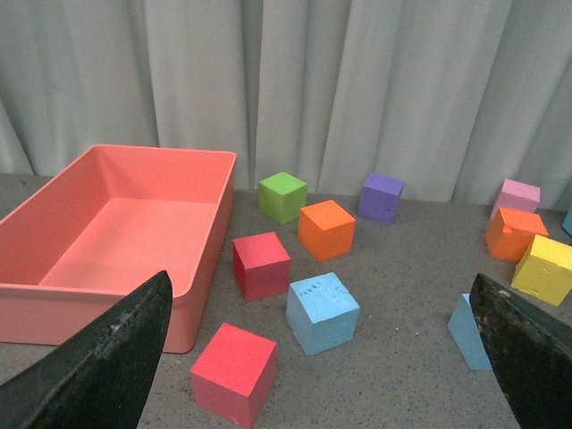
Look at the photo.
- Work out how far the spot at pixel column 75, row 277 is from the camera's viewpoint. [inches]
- Somewhere near 19.0 in.
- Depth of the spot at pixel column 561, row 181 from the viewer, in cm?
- About 67.5 cm.
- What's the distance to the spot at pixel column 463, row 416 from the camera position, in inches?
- Depth: 13.9 in.
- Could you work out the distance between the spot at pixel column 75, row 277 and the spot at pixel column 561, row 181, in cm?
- Approximately 85.1 cm.
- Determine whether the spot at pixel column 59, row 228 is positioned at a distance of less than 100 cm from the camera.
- yes
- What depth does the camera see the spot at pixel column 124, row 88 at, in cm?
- It's 61.5 cm away.
